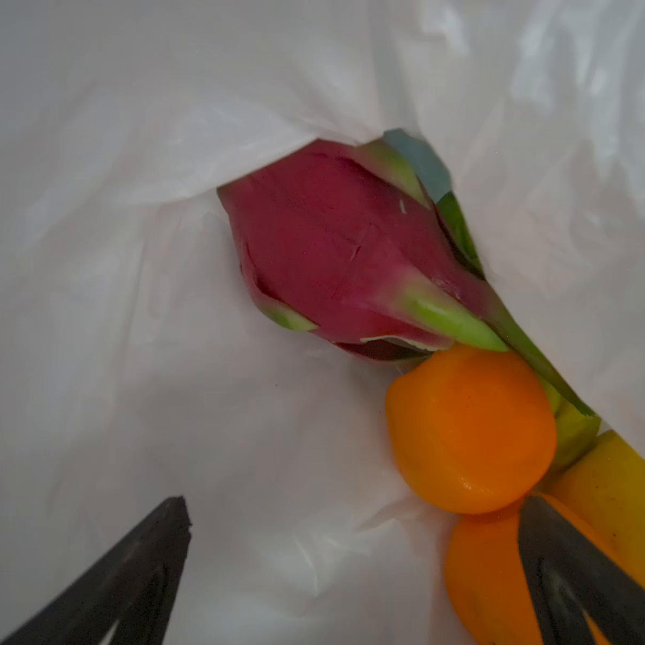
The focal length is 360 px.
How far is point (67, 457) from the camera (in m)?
0.158
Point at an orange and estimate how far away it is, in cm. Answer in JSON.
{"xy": [472, 426], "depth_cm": 14.8}
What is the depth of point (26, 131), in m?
0.204
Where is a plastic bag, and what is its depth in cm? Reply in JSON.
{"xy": [74, 377], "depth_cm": 16.9}
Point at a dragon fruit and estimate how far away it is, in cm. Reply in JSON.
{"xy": [361, 270], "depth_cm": 12.9}
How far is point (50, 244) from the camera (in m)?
0.186
